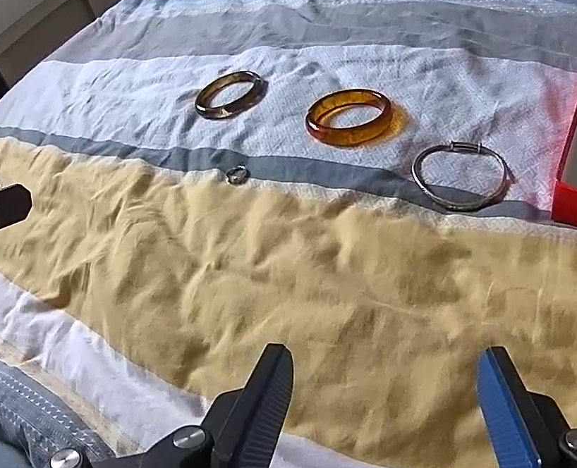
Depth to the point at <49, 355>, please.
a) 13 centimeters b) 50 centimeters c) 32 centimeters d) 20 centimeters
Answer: c
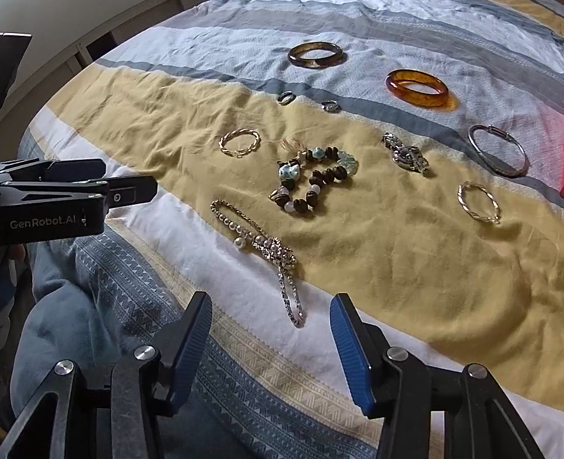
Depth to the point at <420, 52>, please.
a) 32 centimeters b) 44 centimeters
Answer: a
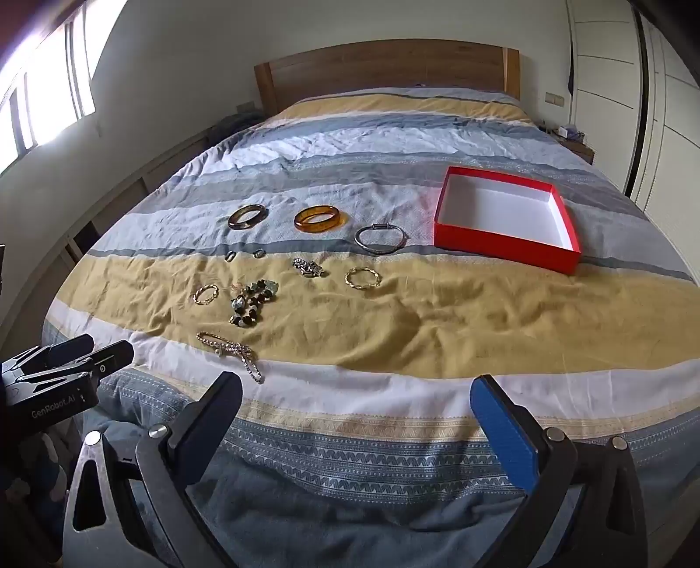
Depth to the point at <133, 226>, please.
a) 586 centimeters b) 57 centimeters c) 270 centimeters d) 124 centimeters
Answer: b
